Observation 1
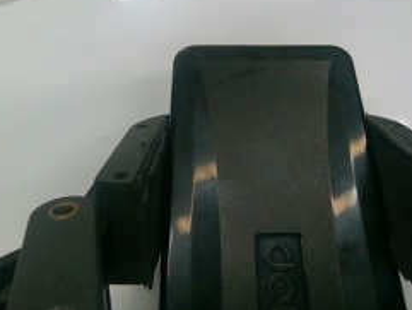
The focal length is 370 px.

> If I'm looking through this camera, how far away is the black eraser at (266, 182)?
about 0.079 metres
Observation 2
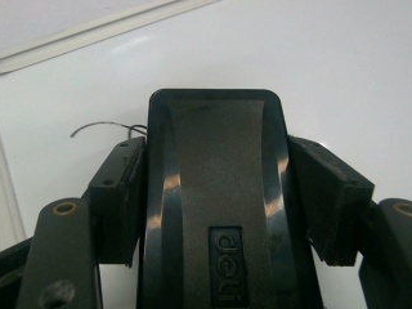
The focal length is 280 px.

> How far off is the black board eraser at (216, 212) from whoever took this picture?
about 0.076 metres
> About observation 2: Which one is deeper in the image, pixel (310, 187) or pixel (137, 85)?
pixel (137, 85)
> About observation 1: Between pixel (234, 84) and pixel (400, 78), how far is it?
about 0.075 metres
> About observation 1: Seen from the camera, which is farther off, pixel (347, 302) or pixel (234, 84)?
pixel (234, 84)
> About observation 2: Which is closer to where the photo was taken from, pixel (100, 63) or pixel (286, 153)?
pixel (286, 153)
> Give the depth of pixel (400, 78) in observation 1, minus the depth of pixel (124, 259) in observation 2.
0.059 metres
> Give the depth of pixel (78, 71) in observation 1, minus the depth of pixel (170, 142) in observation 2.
0.047 metres
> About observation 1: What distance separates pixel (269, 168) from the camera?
about 0.081 metres
